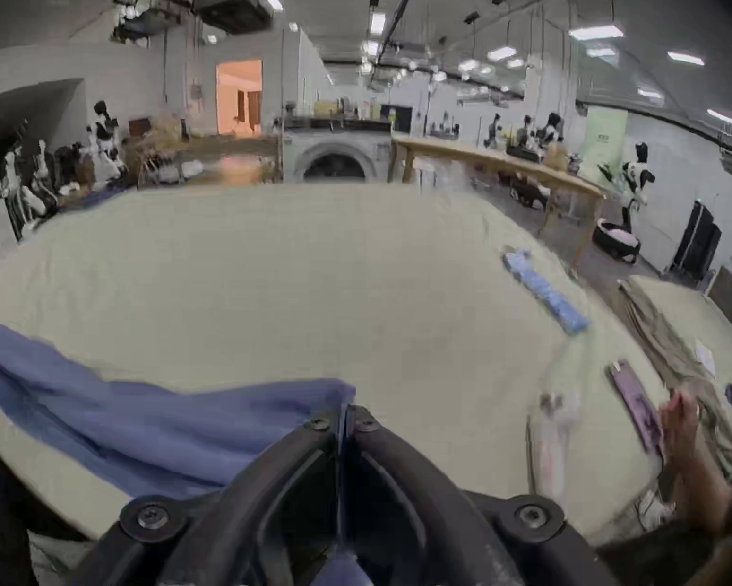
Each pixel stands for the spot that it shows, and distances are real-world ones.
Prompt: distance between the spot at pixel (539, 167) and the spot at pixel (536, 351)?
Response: 1.9 m

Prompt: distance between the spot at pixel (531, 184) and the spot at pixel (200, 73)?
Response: 7.0 m

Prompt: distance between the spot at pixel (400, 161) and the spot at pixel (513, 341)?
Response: 1.3 m

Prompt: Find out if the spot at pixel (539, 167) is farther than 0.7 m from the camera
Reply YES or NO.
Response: YES

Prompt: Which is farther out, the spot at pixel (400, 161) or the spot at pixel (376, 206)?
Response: the spot at pixel (400, 161)

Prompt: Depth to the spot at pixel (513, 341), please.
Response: 0.4 m

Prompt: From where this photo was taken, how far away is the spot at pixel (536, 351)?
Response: 0.3 m

